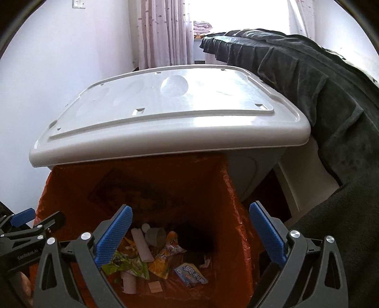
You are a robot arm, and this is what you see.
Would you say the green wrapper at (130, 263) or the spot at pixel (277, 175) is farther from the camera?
The spot at pixel (277, 175)
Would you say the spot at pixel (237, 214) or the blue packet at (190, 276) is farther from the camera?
The blue packet at (190, 276)
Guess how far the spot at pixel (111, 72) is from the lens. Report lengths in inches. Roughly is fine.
41 in
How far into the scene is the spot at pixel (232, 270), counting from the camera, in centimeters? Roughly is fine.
16 cm
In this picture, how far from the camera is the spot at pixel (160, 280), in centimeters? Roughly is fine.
31 cm
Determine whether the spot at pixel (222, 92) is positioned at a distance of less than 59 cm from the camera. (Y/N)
Y
